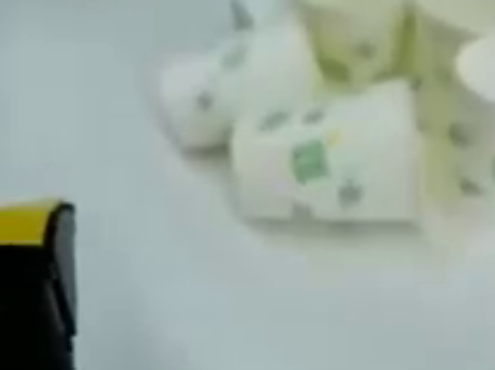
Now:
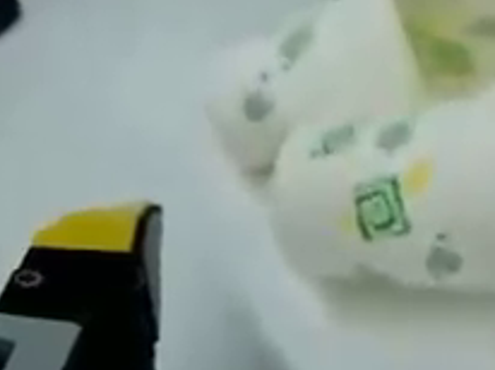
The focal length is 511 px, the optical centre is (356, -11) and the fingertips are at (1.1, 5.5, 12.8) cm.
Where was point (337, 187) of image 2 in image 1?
[280, 150]
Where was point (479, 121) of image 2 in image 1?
[369, 106]
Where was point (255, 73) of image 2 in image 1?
[204, 78]
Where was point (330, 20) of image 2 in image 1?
[258, 43]
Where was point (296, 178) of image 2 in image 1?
[248, 147]
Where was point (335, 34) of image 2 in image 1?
[263, 52]
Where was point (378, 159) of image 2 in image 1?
[307, 129]
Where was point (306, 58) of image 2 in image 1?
[242, 68]
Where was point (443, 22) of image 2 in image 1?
[332, 46]
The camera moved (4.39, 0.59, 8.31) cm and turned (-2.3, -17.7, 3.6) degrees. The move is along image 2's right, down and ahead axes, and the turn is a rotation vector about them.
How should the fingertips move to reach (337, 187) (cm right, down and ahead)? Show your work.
In image 1: (280, 150)
Lens distortion: noticeable, but triangulation still works here
Without the rotation = (280, 150) rotated by (2.3, 17.7, -3.6) degrees = (449, 128)
Shift in x = 449 - 337 = 112 px
Pixels from centre = 449 - 356 = 93 px
Depth = (focal length * move right - pixels from centre * move ahead) / shift = (511 * 4.39 - 93 * 8.31) / 112 = (2243.29 - 772.83) / 112 = 1470.46 / 112 = 13.1 cm
Right of the camera ≈ -0.5 cm
Down from the camera ≈ 5.4 cm
From the fingertips = (right, down, depth) - fingertips = (-0.5, 5.4, 13.1) - (1.1, 5.5, 12.8) = (-1.6, -0.1, 0.3) cm
Between the fingers? yes
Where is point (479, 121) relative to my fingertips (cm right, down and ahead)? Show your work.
In image 1: (369, 106)
Lens distortion: too large to triangulate
Depth ≈ 13.4 cm
Right of the camera ≈ 3.4 cm
Down from the camera ≈ 3.6 cm
From the fingertips = (right, down, depth) - fingertips = (3.4, 3.6, 13.4) - (1.1, 5.5, 12.8) = (2.3, -1.9, 0.6) cm
Between the fingers? no
